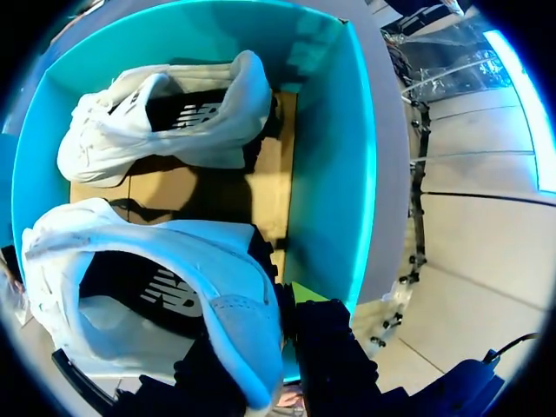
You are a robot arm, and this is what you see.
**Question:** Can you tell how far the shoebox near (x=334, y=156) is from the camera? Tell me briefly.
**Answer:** Roughly 127 millimetres.

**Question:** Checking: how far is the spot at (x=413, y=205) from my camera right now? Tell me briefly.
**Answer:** That's 1273 millimetres.

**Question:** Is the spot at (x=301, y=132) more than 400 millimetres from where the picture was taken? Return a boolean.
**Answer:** False

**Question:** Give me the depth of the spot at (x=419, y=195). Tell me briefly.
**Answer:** The depth is 1203 millimetres.

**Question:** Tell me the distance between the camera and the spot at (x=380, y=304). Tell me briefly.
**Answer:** Approximately 1326 millimetres.

